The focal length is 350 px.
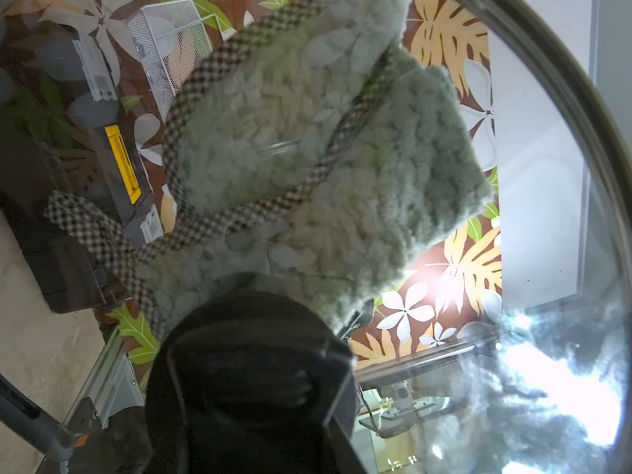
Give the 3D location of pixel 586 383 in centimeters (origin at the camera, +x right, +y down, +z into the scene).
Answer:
(11.3, 5.9, 17.3)

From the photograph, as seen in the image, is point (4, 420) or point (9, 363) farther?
point (9, 363)

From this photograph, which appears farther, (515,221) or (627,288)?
(515,221)

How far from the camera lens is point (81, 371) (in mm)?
568

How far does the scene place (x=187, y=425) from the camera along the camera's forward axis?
0.07m

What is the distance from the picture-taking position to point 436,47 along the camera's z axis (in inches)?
29.31

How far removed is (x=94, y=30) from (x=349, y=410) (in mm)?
767

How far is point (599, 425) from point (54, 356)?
2.121ft

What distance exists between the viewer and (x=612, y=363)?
0.16m

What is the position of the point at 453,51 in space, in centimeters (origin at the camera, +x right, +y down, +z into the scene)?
(27.2, -35.5, 75.5)

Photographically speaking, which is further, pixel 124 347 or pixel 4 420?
pixel 124 347

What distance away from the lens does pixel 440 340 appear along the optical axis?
84.8 centimetres

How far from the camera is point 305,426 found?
0.254ft

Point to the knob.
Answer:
[247,308]

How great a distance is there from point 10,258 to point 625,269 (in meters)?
0.64

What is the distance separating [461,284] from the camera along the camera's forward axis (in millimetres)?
884

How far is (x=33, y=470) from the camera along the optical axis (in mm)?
408

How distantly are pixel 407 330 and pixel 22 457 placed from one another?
2.466ft
